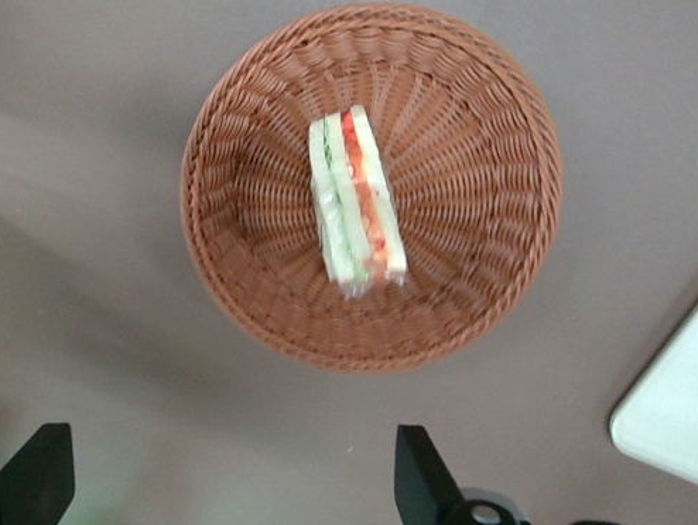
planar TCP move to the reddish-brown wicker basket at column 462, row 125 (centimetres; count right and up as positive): [16.1, 11.0]
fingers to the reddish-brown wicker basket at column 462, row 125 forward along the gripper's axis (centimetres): 29.6
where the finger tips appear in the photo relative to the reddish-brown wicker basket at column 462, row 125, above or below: below
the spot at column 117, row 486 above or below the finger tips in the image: below
